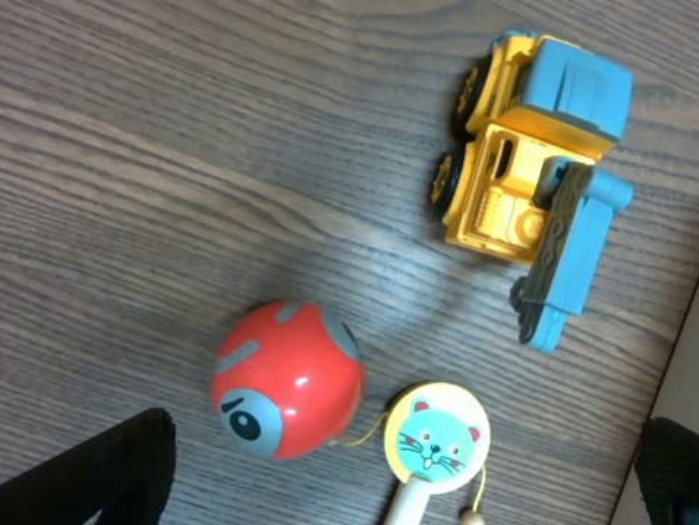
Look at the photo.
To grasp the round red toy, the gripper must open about 5.2 cm.
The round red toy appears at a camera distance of 16.2 cm.
